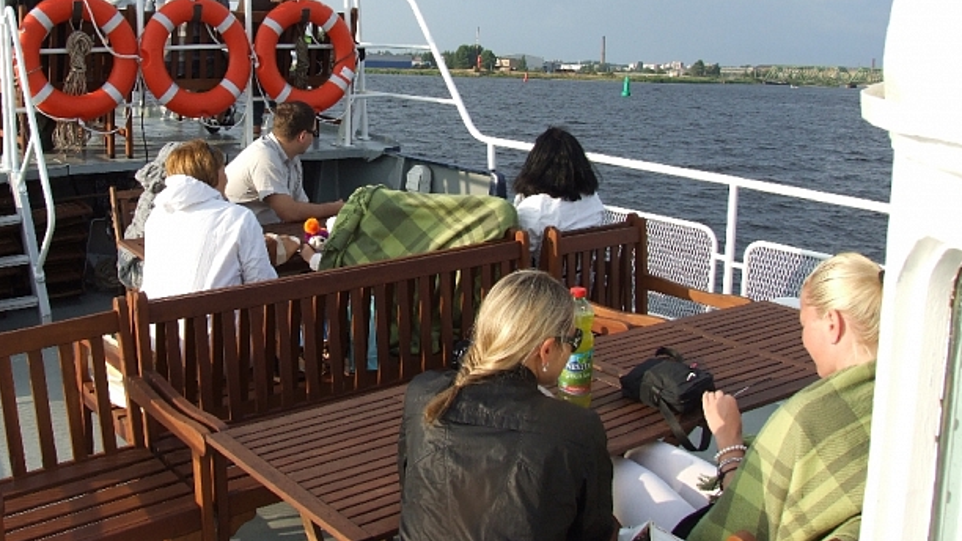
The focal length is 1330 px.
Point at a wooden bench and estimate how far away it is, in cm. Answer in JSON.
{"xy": [290, 365], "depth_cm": 470.1}
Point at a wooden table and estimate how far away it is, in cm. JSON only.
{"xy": [723, 349], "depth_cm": 452.0}
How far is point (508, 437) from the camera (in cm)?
304.6
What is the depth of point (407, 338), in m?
5.04
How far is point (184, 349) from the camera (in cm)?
452.9
